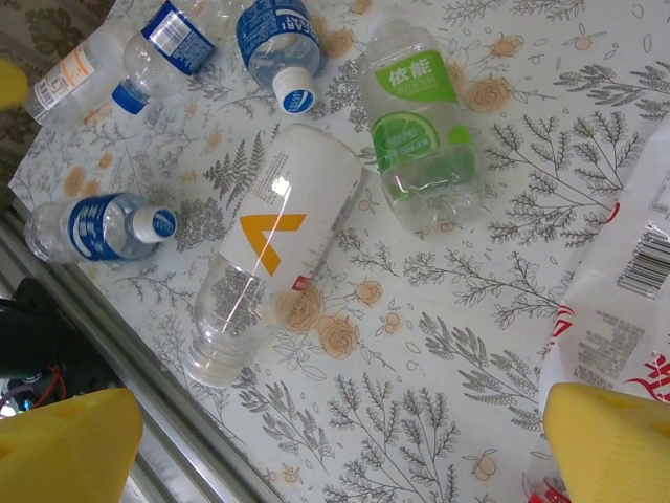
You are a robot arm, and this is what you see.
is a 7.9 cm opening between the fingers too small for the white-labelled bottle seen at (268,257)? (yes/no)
No
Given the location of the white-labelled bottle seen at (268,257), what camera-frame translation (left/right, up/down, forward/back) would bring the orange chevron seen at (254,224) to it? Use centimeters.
0.9 cm to the right, 2.1 cm down and 0.1 cm back
